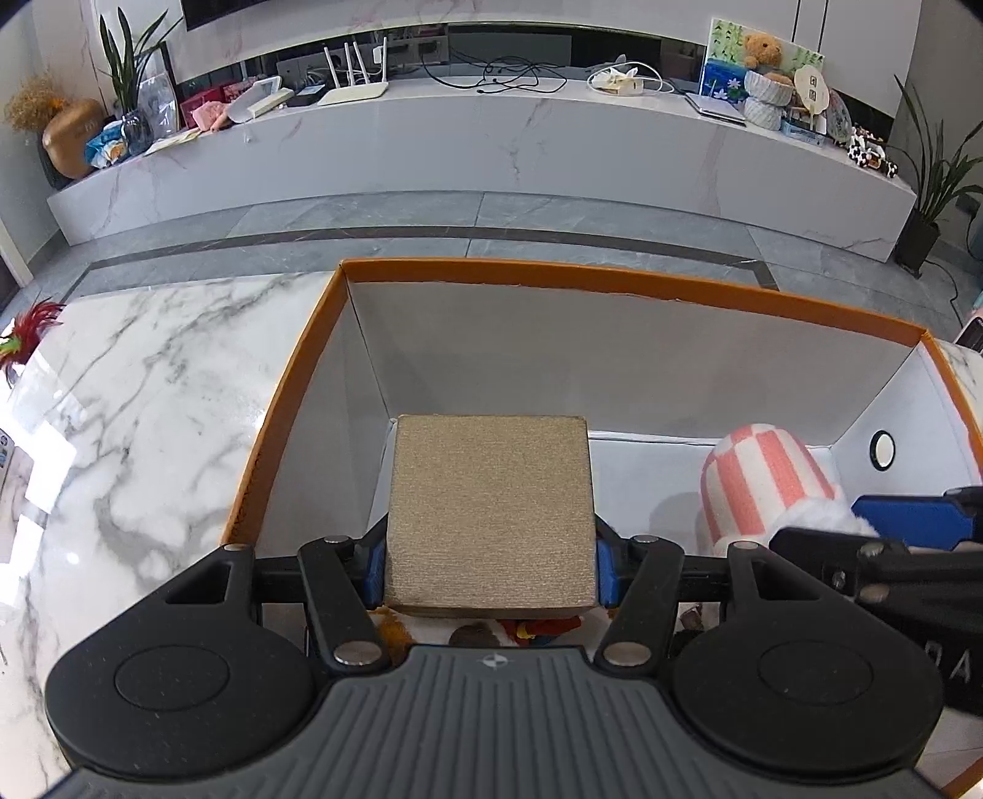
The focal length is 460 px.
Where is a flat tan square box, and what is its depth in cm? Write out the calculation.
Location: (492, 511)
Endpoints: (386, 519), (595, 521)
Size in pixels = sqrt((595 - 386)**2 + (521 - 519)**2) = 209 px
True size ~ 5.7 cm
Depth = focal length * true size / size in pixels = 460 * 5.7 / 209 = 12.5 cm
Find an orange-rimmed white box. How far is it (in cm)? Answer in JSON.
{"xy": [553, 271], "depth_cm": 16.8}
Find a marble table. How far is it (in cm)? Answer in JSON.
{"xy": [154, 400], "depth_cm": 28.3}
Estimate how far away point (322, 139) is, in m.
1.077
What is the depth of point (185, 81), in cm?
105.9
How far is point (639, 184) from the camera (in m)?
1.110
